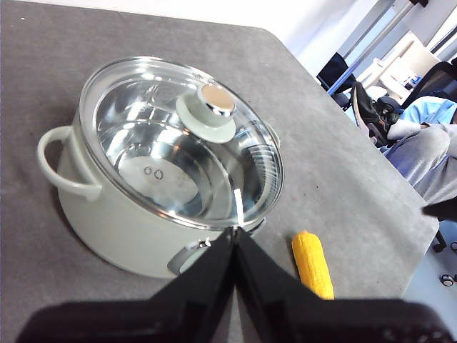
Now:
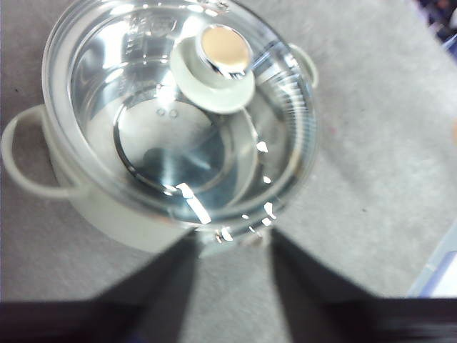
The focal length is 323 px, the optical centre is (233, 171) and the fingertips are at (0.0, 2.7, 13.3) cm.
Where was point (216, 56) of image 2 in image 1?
[211, 101]
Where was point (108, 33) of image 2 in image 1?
[129, 92]
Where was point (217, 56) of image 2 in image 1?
[212, 101]
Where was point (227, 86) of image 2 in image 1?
[217, 124]
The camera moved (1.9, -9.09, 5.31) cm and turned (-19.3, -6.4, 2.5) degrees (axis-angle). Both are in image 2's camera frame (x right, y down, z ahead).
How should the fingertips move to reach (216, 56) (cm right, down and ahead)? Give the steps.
Same point in image 1: (211, 101)
Lens distortion: small
Corrected for the turn = (211, 101) rotated by (19.3, 6.4, -2.5) degrees = (241, -26)
Parallax in y = -26 - 56 = -82 px
Pixels from centre = -26 - 171 = -197 px
Depth = (focal length × move down - pixels from centre × move ahead) / parallax = (323 × (-9.09) - (-197) × 5.31) / (-82) = (-2936.07 - (-1046.07)) / (-82) = -1890 / (-82) = 23.0 cm
Right of the camera = (x - centre x) × depth / focal length = (216 - 233) × 23.0 / 323 = -1.2 cm
Down from the camera = (y - centre y) × depth / focal length = (56 - 171) × 23.0 / 323 = -8.2 cm
From the fingertips = (right, down, depth) - fingertips = (-1.2, -8.2, 23.0) - (0.0, 2.7, 13.3) = (-1.2, -10.9, 9.7) cm
Would closing now pinch that exact spot? no
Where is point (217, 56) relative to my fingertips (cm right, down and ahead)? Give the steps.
Same point in image 1: (212, 101)
Lens distortion: small
Corrected for the turn = (212, 101) rotated by (19.3, 6.4, -2.5) degrees = (242, -27)
Parallax in y = -27 - 56 = -83 px
Pixels from centre = -27 - 171 = -198 px
Depth = (focal length × move down - pixels from centre × move ahead) / parallax = (323 × (-9.09) - (-198) × 5.31) / (-83) = (-2936.07 - (-1051.38)) / (-83) = -1884.69 / (-83) = 22.7 cm
Right of the camera = (x - centre x) × depth / focal length = (217 - 233) × 22.7 / 323 = -1.1 cm
Down from the camera = (y - centre y) × depth / focal length = (56 - 171) × 22.7 / 323 = -8.1 cm
From the fingertips = (right, down, depth) - fingertips = (-1.1, -8.1, 22.7) - (0.0, 2.7, 13.3) = (-1.1, -10.8, 9.4) cm
Would closing now pinch that exact spot? no
